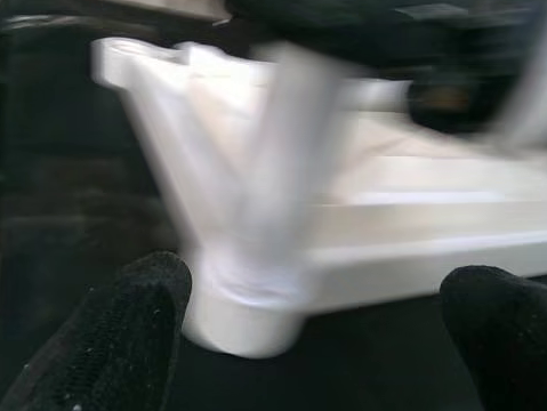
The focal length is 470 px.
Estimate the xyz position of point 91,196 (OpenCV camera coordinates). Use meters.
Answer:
(-0.106, -0.005, 0.269)

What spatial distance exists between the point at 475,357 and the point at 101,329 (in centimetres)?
6.7

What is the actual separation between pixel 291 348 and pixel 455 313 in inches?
4.76

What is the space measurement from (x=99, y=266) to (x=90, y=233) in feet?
0.093

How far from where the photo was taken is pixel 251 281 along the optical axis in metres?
0.191

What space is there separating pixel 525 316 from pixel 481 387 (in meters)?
0.019

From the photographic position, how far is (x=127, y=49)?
41.6 centimetres

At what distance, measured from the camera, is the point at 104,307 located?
0.074m

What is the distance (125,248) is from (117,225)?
0.071 feet

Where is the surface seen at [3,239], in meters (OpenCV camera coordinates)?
(-0.130, 0.017, 0.223)

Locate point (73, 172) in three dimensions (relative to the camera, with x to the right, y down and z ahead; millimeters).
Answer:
(-123, -20, 285)

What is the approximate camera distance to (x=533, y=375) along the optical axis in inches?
2.74

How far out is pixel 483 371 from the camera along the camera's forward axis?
0.271 feet

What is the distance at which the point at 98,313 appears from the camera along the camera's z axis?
7.3 centimetres

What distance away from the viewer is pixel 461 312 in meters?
0.090

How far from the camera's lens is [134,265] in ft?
0.301

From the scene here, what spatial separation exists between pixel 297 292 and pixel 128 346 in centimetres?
13.4

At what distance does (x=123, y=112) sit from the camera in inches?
14.49
